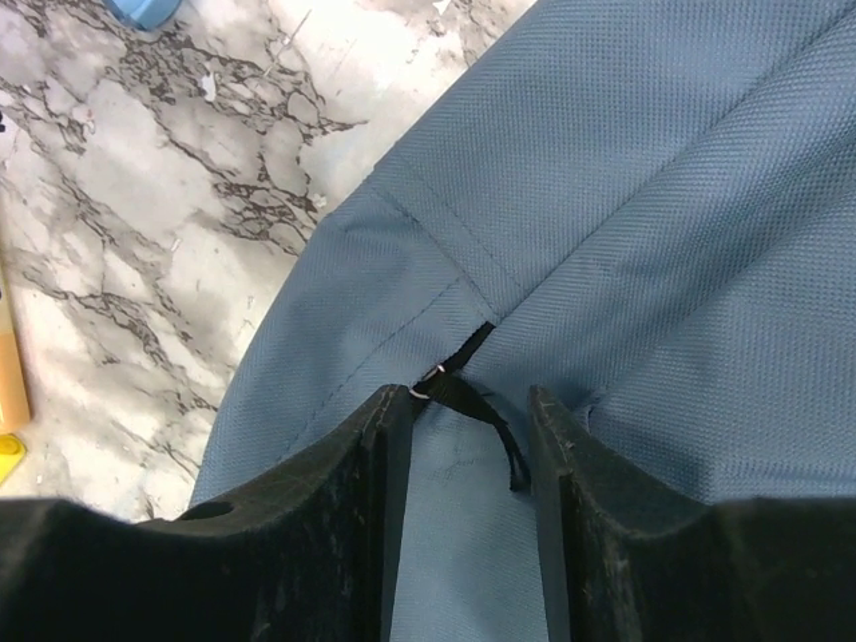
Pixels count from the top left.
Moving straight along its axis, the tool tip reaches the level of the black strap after 1.5 cm.
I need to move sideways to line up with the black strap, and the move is 0.8 cm to the left.
